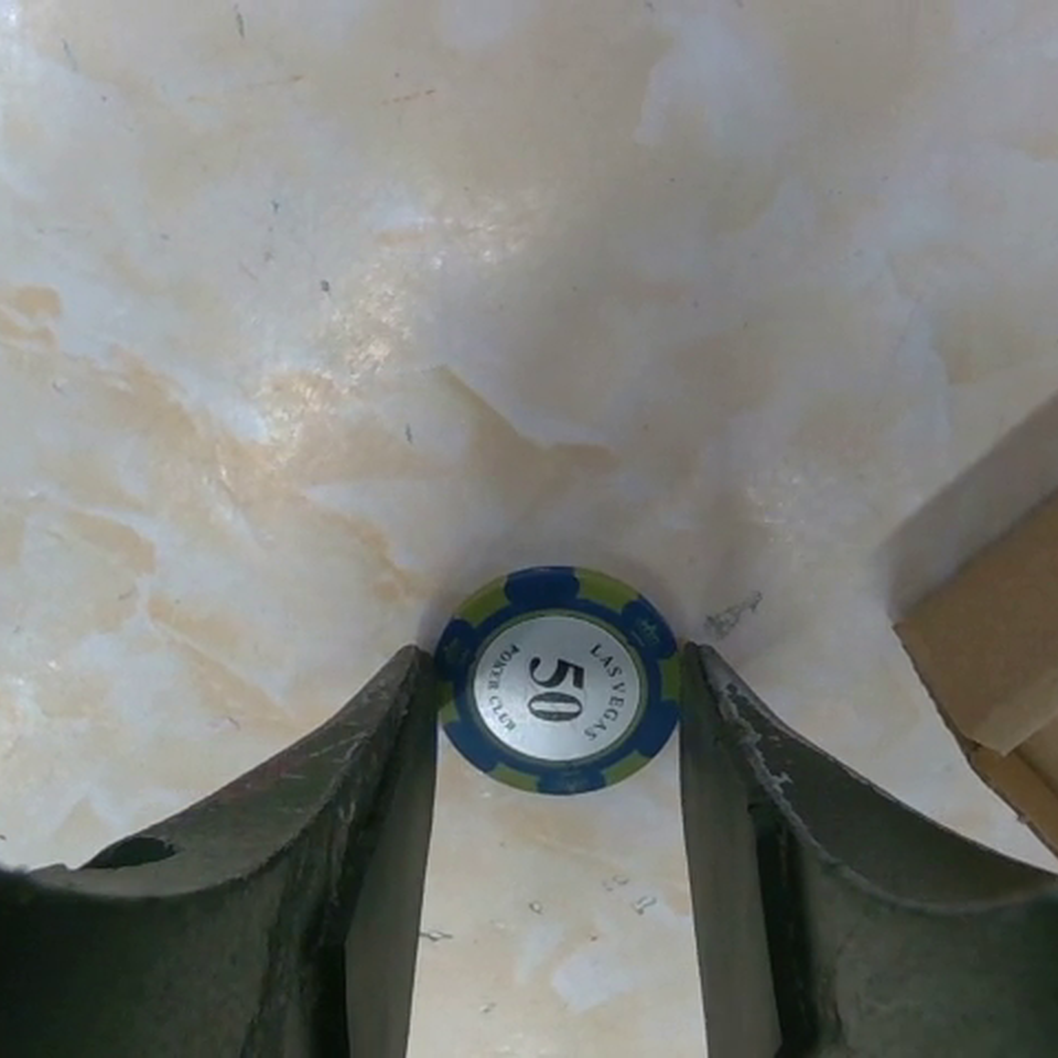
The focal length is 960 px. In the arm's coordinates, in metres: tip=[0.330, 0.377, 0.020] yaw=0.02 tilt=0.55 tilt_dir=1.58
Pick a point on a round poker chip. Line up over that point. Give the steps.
Round poker chip: pixel (558, 649)
Spot straight below the gripper: (564, 666)
Offset right in the picture ≈ -0.001 m
Offset up in the picture ≈ 0.004 m
Picture right, in the arm's axes = (cos(yaw), sin(yaw)) = (cos(0.02), sin(0.02)) = (1.000, 0.020)
Picture up, in the arm's axes = (-sin(yaw), cos(yaw)) = (-0.020, 1.000)
Move = offset right × picture right + offset up × picture up = -0.001 × (1.000, 0.020) + 0.004 × (-0.020, 1.000) = (-0.001, 0.004) m
Target = tip + move = (0.330, 0.377) + (-0.001, 0.004) = (0.329, 0.381) m
Length of the move = √((-0.001)² + 0.004²) = 0.004 m
Lined up before the move (within 0.02 m)? 0.004 < 0.02, so yes
